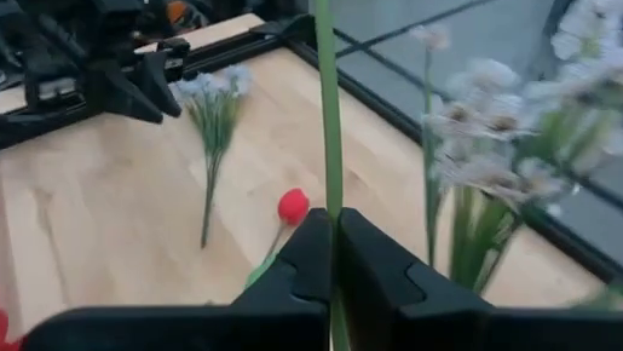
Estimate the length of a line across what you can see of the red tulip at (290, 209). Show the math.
Real size ≈ 4.3 cm
Endpoints: (280, 220), (305, 195)
Apparent size = sqrt((305 - 280)^2 + (220 - 195)^2) = 35 px
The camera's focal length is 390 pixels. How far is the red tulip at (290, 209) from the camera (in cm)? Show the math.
Distance from the camera = focal length * real size / apparent size = 390 * 4.3 / 35 = 47.9 cm
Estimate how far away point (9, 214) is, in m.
0.511
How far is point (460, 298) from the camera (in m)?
0.061
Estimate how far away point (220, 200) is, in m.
0.520
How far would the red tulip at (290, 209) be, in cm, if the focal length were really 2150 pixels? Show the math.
Distance from the camera = focal length * real size / apparent size = 2150 * 4.3 / 35 = 264.1 cm
